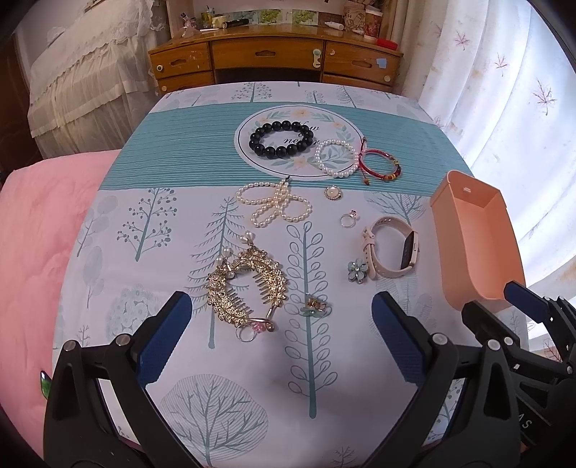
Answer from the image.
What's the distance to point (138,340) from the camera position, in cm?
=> It's roughly 6.3 centimetres from the lens.
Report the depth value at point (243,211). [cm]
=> I'd estimate 24.2 centimetres.
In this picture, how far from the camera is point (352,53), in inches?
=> 27.0 inches, roughly.
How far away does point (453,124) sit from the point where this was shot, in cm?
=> Approximately 43.1 centimetres.
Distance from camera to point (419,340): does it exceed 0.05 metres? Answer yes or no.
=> Yes
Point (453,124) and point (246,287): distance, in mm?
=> The distance is about 661 millimetres.
